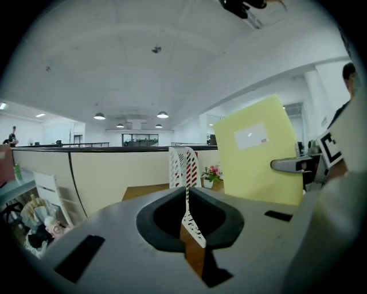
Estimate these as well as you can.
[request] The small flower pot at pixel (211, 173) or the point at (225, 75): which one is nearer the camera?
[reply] the small flower pot at pixel (211, 173)
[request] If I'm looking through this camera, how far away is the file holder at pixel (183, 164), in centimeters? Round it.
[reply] 39 centimeters
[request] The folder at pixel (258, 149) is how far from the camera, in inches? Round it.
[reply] 8 inches
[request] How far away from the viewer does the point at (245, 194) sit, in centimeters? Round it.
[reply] 20 centimeters
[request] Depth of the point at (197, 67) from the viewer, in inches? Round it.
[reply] 94 inches
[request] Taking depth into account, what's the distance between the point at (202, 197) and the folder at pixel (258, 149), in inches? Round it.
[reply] 8 inches
